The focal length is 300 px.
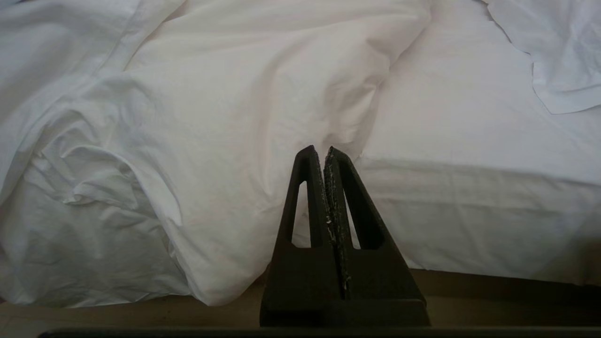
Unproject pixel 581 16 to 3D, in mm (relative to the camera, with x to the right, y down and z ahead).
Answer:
(409, -224, 441)

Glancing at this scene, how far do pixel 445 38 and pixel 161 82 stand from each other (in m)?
0.49

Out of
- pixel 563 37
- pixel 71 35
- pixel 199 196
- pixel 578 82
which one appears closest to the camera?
pixel 199 196

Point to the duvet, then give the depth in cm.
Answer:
(197,155), 33.0 cm

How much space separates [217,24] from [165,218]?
0.26 metres

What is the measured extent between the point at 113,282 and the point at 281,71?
1.498 ft

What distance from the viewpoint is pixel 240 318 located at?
706mm

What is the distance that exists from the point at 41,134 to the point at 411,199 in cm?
48.3

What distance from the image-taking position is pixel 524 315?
25.63 inches

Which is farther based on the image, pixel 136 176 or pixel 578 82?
pixel 578 82

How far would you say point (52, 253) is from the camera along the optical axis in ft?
1.50

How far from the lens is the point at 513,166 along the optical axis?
1.252 feet

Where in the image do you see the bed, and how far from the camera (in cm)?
(469, 226), 43.0 cm

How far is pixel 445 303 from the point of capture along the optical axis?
0.67 meters

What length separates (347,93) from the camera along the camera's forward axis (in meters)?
0.36

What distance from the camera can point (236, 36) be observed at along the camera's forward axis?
1.308ft

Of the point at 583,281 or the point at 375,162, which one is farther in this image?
the point at 583,281

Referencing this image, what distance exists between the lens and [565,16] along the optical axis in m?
0.46

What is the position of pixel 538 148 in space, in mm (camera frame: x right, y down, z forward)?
(307, -28, 389)
